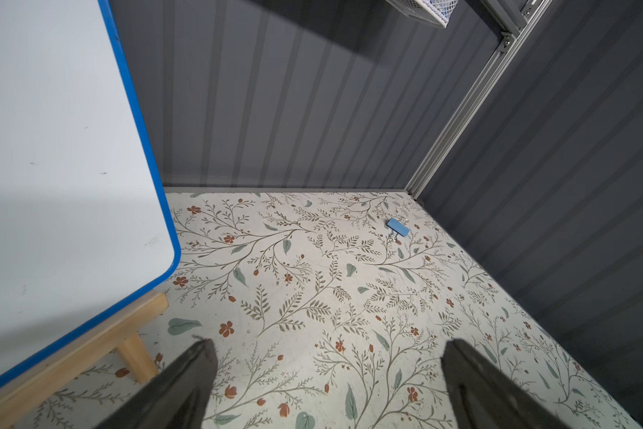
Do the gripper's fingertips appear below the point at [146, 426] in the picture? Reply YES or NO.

NO

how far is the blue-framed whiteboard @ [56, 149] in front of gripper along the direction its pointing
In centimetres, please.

roughly 7.4 centimetres

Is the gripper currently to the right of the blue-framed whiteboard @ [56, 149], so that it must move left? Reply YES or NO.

YES

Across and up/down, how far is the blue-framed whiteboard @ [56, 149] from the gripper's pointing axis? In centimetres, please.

left by 15.1 centimetres; up by 5.8 centimetres

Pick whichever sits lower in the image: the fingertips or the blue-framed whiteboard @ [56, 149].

the fingertips

